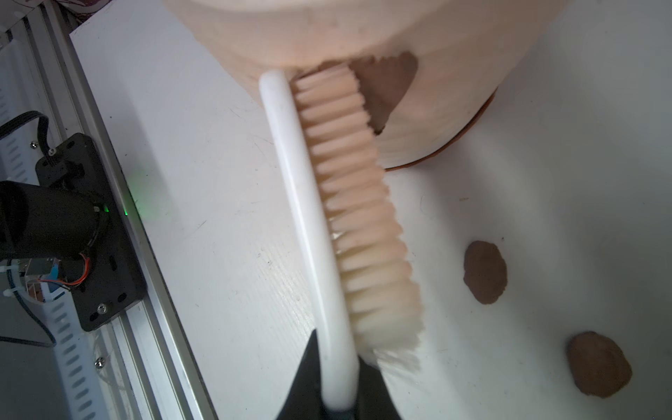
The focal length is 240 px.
foreground pick, pixel (x=614, y=148) vs pixel (x=180, y=133)	pixel (x=614, y=148)
shallower of pixel (x=123, y=179) and pixel (x=576, y=323)	pixel (x=576, y=323)
dist pixel (x=180, y=133) to pixel (x=589, y=279) (mm)	399
viewer distance to pixel (x=229, y=201) (mm)	241
